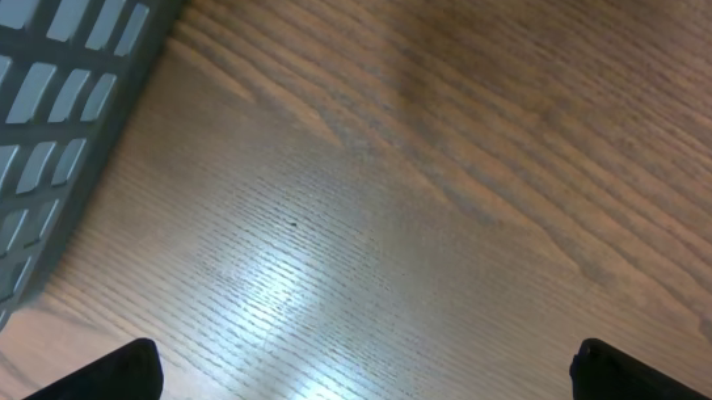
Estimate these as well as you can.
From the viewpoint of this photo, the spot at (277,38) is 250 mm away.
The spot at (459,383) lies at roughly 267 mm from the camera.
Relative to the camera, the spot at (673,88) sits at a depth of 236 mm.
The spot at (138,50) is at a depth of 222 mm.
Relative to the camera, the spot at (685,192) sits at a depth of 242 mm.
Along the camera's viewing axis, the spot at (362,222) is 259 mm out.
The distance from the camera to the spot at (539,144) comes out to 246 mm.
